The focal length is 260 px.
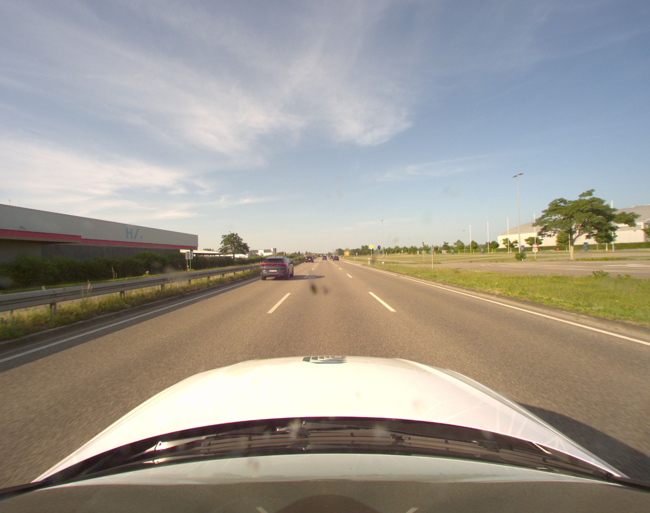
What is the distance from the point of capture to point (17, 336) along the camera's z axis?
468 centimetres

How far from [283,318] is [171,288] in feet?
18.7

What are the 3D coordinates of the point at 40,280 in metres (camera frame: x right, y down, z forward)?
(-28.17, 2.35, 25.73)

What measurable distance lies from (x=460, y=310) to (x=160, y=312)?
331 inches

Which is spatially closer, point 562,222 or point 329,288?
point 329,288

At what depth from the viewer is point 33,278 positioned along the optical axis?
83.3 feet

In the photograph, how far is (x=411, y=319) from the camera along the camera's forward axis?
6.25m

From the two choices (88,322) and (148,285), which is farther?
(148,285)

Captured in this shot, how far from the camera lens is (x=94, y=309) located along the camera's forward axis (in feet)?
21.5

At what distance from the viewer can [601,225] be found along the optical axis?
1237 inches

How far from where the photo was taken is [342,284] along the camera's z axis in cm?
1419

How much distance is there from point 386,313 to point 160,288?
7991 millimetres

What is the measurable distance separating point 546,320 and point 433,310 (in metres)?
2.36

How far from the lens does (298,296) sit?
10.1 m

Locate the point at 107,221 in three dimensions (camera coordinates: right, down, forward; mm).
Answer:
(-38560, -6085, 46262)

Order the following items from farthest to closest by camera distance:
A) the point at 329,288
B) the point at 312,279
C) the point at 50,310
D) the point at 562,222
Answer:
the point at 562,222
the point at 312,279
the point at 329,288
the point at 50,310

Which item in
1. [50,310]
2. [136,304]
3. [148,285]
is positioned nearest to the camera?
[50,310]

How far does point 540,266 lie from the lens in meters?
24.0

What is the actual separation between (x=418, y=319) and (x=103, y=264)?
136 ft

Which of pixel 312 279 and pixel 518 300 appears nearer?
pixel 518 300

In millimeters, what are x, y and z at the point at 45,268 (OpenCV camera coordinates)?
(-28533, 1193, 26488)

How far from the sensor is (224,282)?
14.4 m

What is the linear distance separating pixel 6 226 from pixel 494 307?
4968 cm
